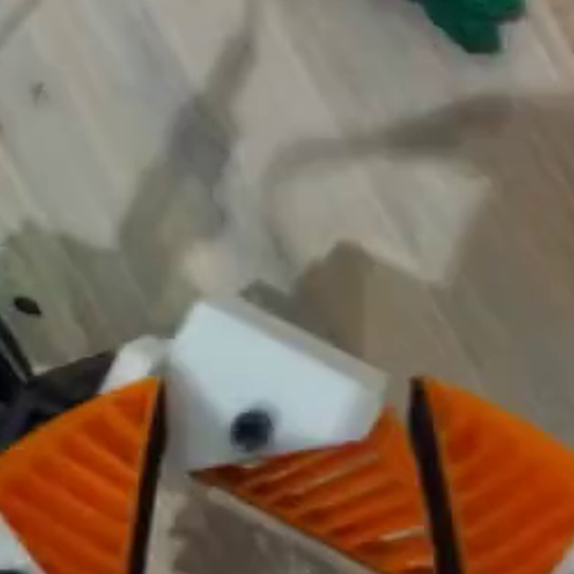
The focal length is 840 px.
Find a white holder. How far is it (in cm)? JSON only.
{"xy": [250, 381], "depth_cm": 19.3}
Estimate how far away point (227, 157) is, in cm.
36.4
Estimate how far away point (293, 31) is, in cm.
34.6
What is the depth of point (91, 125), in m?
0.375
